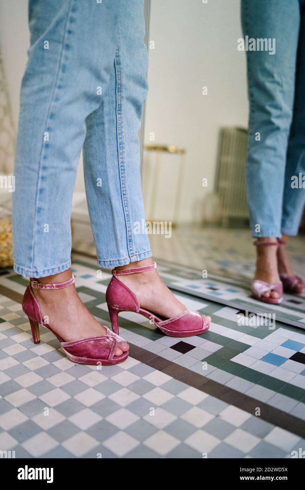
Q1. In this picture, how far from the camera is the cuffed denim hem located at [41, 272]? Reply in plain English.
A1. It's 37 inches away.

Q2. please estimate depth for the pink velvet high heel sandal located at [73, 347]
Reply in plain English.
A2. 40 inches from the camera.

Q3. Between the pink velvet high heel sandal located at [73, 347] and pixel [128, 109], what's the distance? Reply in plain English.
A3. Roughly 19 inches.

Q4. Estimate the distance between the camera and the velvet ankle strap located at [51, 286]. Reply in plain English.
A4. It's 39 inches away.

Q5. How far away does pixel [138, 294] sit from the point where this was shot? Reply in plain English.
A5. Estimated at 44 inches.

